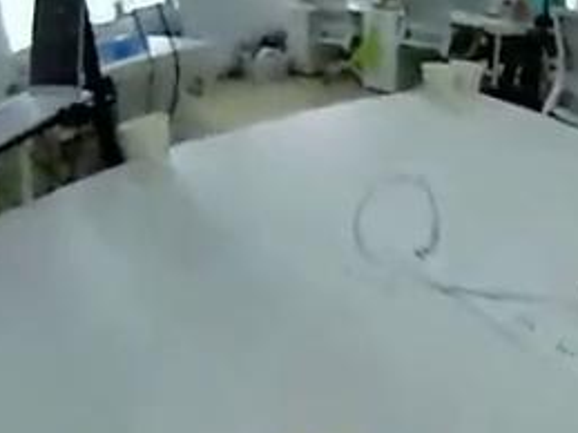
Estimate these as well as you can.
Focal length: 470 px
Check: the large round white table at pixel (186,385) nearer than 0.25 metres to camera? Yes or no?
no
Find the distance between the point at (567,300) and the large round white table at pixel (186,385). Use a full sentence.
The distance from the point at (567,300) to the large round white table at pixel (186,385) is 0.332 metres.
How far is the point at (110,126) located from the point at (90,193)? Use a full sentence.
The distance from the point at (110,126) to the point at (90,193) is 0.336 metres.
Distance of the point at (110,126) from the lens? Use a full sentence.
In this image, the depth of the point at (110,126) is roughly 0.950 metres.
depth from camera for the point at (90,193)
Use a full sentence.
The point at (90,193) lies at roughly 0.666 metres from the camera.
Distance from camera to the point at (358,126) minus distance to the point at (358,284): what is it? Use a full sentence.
The depth offset of the point at (358,126) relative to the point at (358,284) is 0.390 metres.
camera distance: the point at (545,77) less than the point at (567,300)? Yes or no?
no
